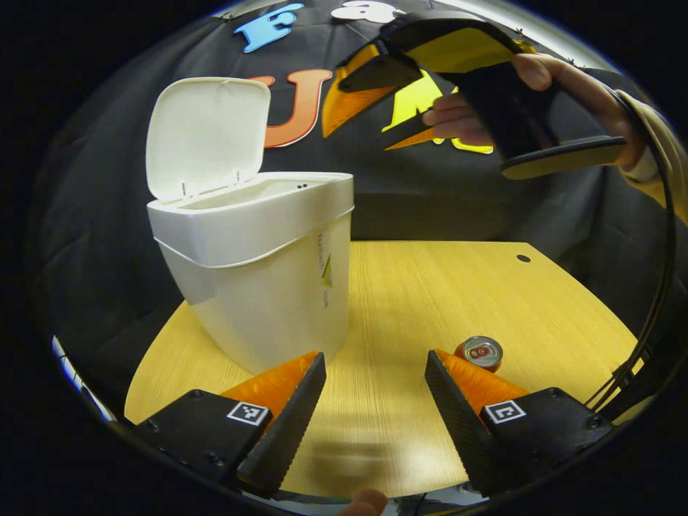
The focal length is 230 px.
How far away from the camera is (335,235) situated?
0.230 meters

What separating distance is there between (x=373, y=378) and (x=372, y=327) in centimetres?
11.1

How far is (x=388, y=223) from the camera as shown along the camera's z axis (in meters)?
0.631

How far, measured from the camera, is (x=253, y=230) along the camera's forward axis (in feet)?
0.448

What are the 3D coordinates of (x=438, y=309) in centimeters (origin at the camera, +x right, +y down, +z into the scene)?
(17.8, 11.2, 40.2)

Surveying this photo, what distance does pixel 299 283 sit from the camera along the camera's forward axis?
194mm

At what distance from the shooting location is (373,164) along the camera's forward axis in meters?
0.536

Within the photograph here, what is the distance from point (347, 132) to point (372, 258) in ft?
1.245

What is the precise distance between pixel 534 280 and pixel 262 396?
670 millimetres

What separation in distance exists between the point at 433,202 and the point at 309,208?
1.678 feet

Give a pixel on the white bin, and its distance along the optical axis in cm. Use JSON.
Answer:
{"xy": [259, 264], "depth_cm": 15.3}

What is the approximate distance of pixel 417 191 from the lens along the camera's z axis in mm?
569

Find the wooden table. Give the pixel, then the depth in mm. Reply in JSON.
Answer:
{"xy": [438, 287], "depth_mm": 465}

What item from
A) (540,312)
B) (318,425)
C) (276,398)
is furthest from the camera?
(540,312)

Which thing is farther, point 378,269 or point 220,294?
point 378,269

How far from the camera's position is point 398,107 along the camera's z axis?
0.459m

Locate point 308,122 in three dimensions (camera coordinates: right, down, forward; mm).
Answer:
(-105, -388, 487)

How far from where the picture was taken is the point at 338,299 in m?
0.283

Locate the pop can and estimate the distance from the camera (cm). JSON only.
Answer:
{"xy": [481, 351], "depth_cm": 19.3}

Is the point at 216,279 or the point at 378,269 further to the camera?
the point at 378,269
